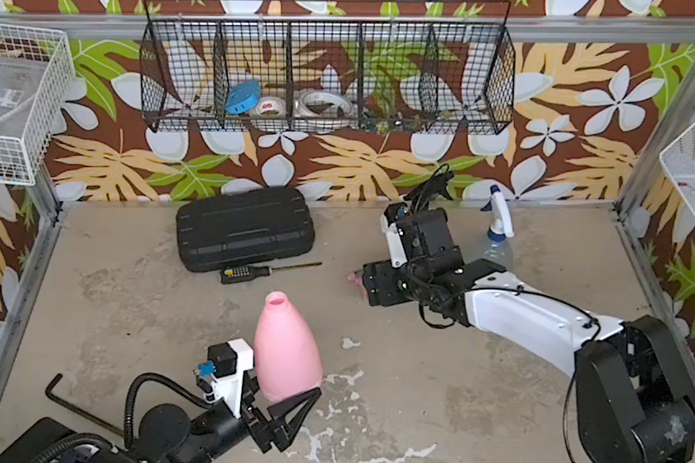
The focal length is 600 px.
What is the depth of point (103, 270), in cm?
112.8
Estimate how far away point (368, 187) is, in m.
1.248
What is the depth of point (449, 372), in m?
0.988
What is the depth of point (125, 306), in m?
1.076
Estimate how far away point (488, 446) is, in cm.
92.0
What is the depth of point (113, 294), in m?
1.093
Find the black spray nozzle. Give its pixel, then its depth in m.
(418, 198), 1.049 m
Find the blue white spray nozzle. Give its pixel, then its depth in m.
(499, 208), 0.982 m
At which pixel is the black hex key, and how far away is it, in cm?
(58, 400), 95.8 cm
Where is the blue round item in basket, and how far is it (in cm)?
(242, 99), 96.1 cm
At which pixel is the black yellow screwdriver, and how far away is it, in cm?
(229, 274), 109.2 cm
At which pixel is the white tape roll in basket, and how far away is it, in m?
(320, 102), 1.001 m
